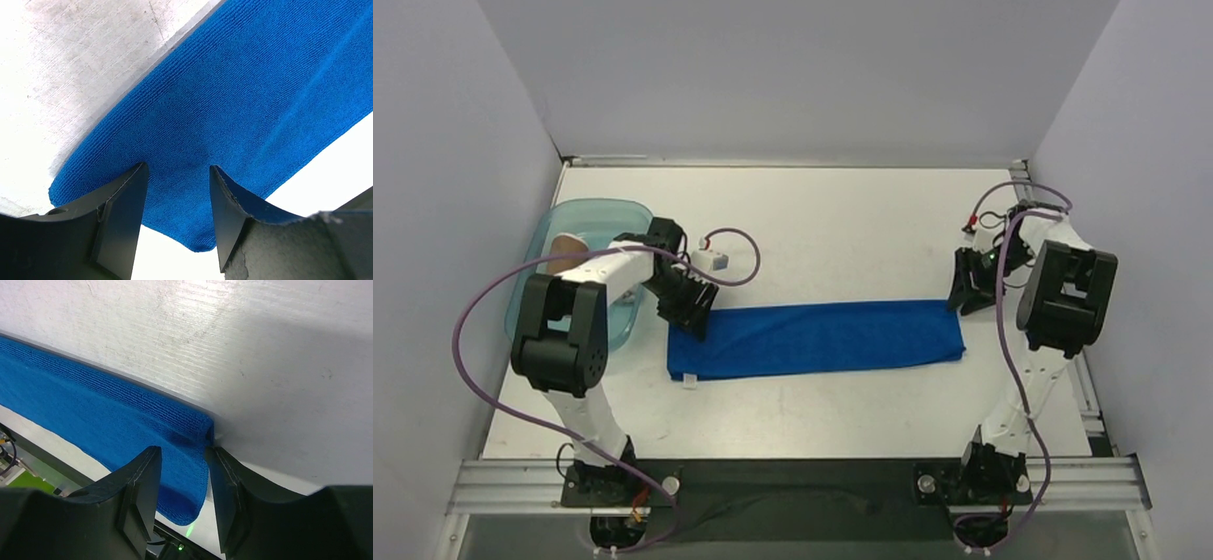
### Is the blue cloth at [244, 94] rightward of where the gripper currently is?
Yep.

### How much approach distance remains between the fingertips and the blue cloth at [244, 94] (inches)?
1.3

